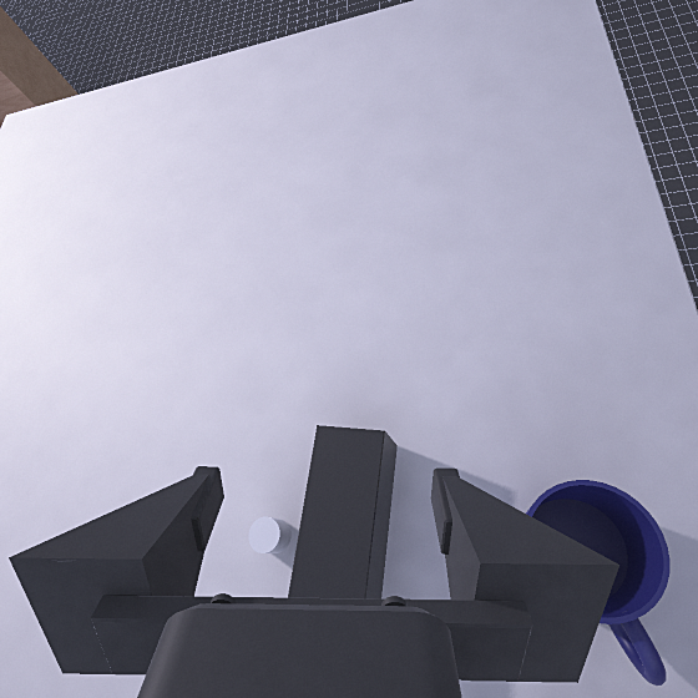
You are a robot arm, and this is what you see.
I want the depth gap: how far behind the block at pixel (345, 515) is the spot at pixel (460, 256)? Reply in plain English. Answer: Close to 12 centimeters.
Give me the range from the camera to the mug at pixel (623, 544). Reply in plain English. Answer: Close to 32 centimeters.
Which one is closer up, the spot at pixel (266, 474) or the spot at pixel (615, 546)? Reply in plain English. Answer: The spot at pixel (615, 546) is nearer the lens.
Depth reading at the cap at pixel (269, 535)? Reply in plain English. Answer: That's 37 centimeters.
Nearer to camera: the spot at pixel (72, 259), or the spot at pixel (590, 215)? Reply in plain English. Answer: The spot at pixel (590, 215) is closer.
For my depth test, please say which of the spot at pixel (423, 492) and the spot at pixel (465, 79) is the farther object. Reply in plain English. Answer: Probably the spot at pixel (465, 79).
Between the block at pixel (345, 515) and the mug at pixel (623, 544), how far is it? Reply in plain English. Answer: Looks like 19 centimeters.
